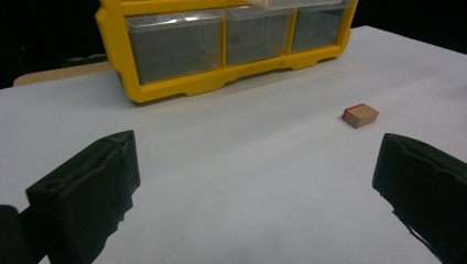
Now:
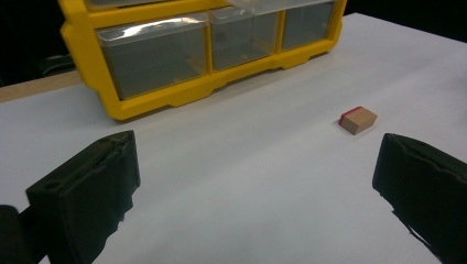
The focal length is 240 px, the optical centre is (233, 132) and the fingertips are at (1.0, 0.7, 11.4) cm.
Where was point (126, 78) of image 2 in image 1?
[146, 65]
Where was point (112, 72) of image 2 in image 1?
[136, 57]
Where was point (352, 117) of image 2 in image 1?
[355, 112]
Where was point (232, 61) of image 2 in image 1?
[244, 58]
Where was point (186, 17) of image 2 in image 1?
[205, 12]
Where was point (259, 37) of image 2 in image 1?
[271, 40]
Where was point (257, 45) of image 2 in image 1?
[268, 47]
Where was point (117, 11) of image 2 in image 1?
[145, 2]
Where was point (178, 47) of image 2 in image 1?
[195, 44]
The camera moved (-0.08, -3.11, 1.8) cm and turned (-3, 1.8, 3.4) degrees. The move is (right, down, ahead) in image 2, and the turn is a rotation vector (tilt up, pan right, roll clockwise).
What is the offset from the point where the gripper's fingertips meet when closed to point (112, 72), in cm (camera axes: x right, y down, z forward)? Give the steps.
Match in image 1: (136, 57)
Lens distortion: small
Corrected for the turn = (136, 57) rotated by (3, -1.8, -3.4) degrees = (120, 48)
Shift in y = 48 - 72 = -24 px
Pixels from centre = 48 - 132 = -84 px
Depth = (focal length * move down - pixels from centre * move ahead) / shift = (240 * (-3.11) - (-84) * 1.8) / (-24) = (-746.4 - (-151.2)) / (-24) = -595.2 / (-24) = 24.8 cm
Right of the camera = (x - centre x) * depth / focal length = (112 - 233) * 24.8 / 240 = -12.5 cm
Down from the camera = (y - centre y) * depth / focal length = (72 - 132) * 24.8 / 240 = -6.2 cm
From the fingertips = (right, down, depth) - fingertips = (-12.5, -6.2, 24.8) - (1.0, 0.7, 11.4) = (-13.5, -6.9, 13.4) cm
Is that point where the fingertips would close? no
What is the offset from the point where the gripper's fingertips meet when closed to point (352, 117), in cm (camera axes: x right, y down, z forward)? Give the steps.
Match in image 1: (355, 112)
Lens distortion: small
Corrected for the turn = (355, 112) rotated by (3, -1.8, -3.4) degrees = (345, 93)
Shift in y = 93 - 117 = -24 px
Pixels from centre = 93 - 132 = -39 px
Depth = (focal length * move down - pixels from centre * move ahead) / shift = (240 * (-3.11) - (-39) * 1.8) / (-24) = (-746.4 - (-70.2)) / (-24) = -676.2 / (-24) = 28.2 cm
Right of the camera = (x - centre x) * depth / focal length = (352 - 233) * 28.2 / 240 = 14.0 cm
Down from the camera = (y - centre y) * depth / focal length = (117 - 132) * 28.2 / 240 = -1.8 cm
From the fingertips = (right, down, depth) - fingertips = (14.0, -1.8, 28.2) - (1.0, 0.7, 11.4) = (13.0, -2.5, 16.8) cm
Is that point where the fingertips would close? no
